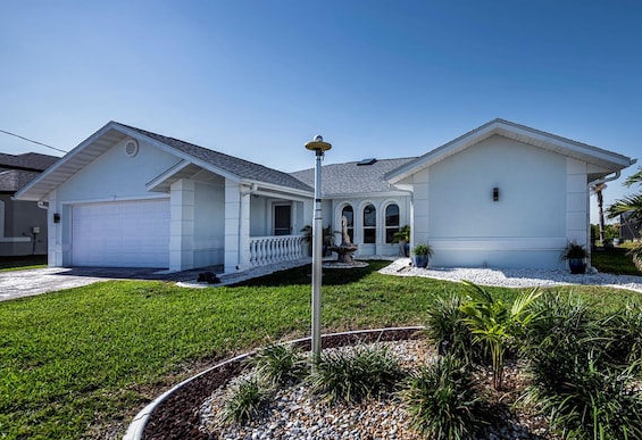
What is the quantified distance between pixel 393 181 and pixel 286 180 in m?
5.44

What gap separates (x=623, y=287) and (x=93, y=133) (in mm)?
16925

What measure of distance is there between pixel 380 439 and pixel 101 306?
23.0ft

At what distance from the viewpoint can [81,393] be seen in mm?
3604

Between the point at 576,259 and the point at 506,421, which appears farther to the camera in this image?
the point at 576,259

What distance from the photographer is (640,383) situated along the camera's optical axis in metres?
2.78

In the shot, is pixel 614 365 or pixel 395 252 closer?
pixel 614 365

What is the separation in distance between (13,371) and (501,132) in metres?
12.1

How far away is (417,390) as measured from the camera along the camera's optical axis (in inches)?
99.7

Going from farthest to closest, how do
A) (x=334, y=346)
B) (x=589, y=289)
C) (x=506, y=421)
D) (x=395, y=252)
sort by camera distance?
(x=395, y=252)
(x=589, y=289)
(x=334, y=346)
(x=506, y=421)

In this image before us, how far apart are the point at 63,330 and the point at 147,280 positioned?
14.9 ft

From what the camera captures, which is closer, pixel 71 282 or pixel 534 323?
pixel 534 323

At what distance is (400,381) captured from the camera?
116 inches

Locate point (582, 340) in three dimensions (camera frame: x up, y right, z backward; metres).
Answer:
(-1.06, 2.29, -2.83)

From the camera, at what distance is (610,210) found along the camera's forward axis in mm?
8245

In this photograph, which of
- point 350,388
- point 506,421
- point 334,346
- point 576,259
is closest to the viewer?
point 506,421

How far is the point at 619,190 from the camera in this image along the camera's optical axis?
8.19 meters

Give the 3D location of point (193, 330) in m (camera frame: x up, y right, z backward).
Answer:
(-1.78, -2.04, -5.49)

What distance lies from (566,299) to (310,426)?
3.37m

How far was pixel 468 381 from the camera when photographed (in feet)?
8.69

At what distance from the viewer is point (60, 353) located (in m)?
4.72

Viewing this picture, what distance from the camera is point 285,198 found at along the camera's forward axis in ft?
45.2

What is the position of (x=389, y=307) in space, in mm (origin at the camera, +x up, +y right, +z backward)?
(-1676, 1311, -6350)
